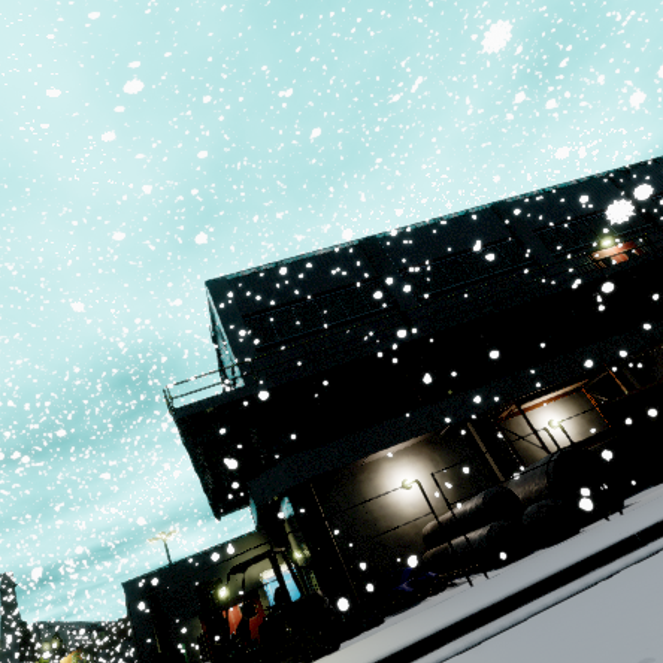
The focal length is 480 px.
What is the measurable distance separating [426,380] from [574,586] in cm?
535

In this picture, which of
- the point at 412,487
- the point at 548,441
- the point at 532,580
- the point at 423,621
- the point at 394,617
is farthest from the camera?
the point at 548,441

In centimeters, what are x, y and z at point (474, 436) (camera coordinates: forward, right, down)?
(1993, 569, 434)

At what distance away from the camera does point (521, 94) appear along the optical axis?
6056 mm

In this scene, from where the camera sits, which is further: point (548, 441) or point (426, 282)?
point (426, 282)

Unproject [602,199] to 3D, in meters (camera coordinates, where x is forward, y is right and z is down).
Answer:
(28.74, 15.00, -7.32)

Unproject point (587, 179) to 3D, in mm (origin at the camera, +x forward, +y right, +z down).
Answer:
(29461, 14539, -8636)

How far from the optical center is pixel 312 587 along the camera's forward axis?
21201 mm

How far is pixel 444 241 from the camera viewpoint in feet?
83.9

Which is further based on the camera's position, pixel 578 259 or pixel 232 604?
pixel 578 259

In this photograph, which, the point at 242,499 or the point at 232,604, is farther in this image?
the point at 242,499

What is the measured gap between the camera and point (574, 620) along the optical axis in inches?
197

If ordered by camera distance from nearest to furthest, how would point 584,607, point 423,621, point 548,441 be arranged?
1. point 584,607
2. point 423,621
3. point 548,441

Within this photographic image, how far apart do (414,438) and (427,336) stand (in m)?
3.84

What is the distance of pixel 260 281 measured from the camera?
894 inches

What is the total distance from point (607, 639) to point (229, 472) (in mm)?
21632

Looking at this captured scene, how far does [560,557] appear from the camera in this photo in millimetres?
7707

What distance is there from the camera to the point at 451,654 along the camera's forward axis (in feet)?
18.2

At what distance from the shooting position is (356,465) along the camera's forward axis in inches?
709

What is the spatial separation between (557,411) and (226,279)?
15.7 m

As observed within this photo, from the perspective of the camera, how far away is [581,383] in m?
21.2

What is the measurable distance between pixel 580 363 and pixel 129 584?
74.8 ft

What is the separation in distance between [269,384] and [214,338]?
35.8 feet
